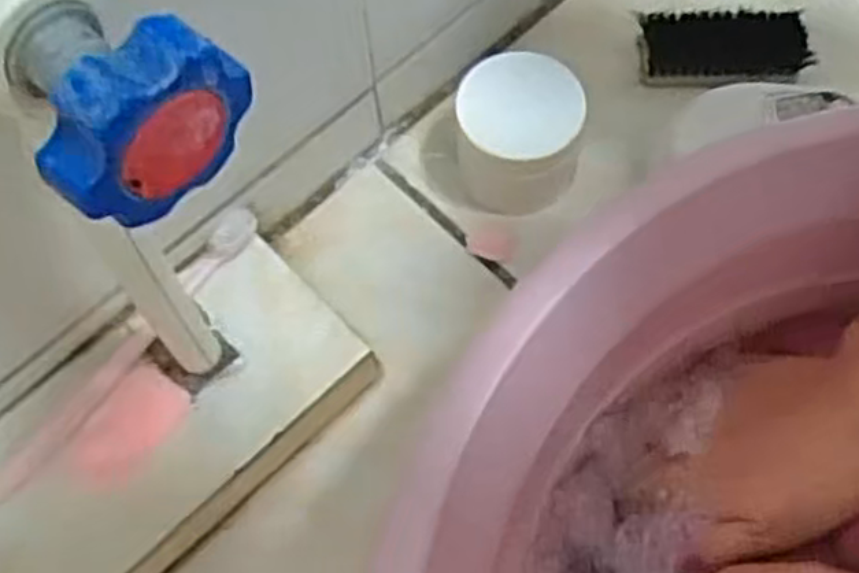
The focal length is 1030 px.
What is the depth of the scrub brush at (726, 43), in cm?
63.5
